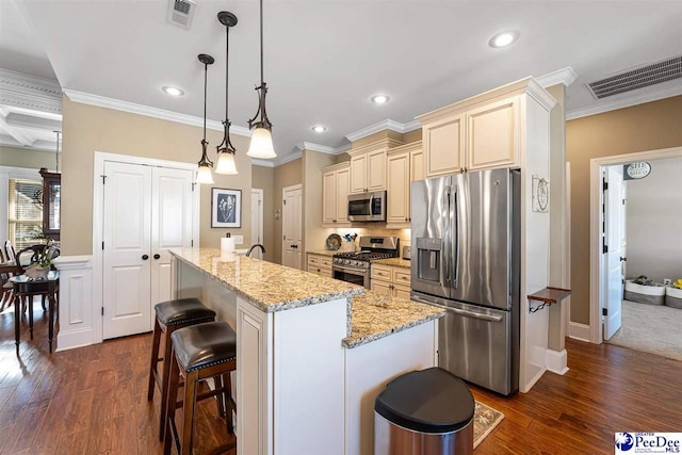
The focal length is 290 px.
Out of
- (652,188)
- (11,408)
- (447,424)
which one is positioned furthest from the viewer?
(652,188)

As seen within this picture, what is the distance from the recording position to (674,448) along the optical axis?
5.81 ft

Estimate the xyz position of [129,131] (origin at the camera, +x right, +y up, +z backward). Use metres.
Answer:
(-2.50, 1.13, -3.39)

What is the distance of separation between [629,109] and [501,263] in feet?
8.22

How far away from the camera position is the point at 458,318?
2438 millimetres

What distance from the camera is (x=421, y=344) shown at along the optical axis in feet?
4.54

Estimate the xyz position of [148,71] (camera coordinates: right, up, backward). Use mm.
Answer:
(-1782, 1441, -2658)

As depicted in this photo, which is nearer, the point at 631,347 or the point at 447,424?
the point at 447,424

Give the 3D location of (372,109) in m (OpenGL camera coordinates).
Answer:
(0.38, 1.44, -3.50)

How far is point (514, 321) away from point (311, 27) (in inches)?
105

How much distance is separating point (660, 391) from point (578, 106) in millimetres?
2847

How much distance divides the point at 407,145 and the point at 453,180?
4.33 feet

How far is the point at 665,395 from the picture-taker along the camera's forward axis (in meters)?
2.27

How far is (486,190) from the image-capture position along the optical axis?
228 cm

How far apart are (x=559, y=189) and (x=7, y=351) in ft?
18.6

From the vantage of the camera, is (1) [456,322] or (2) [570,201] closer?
(1) [456,322]

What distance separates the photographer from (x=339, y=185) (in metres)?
4.77

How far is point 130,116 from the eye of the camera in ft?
11.1

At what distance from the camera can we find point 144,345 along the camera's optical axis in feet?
10.4

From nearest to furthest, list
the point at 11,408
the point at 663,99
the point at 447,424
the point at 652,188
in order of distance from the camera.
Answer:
the point at 447,424 < the point at 11,408 < the point at 663,99 < the point at 652,188

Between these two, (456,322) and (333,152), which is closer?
(456,322)

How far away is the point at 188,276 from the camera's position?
2607mm

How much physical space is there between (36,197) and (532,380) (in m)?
8.12
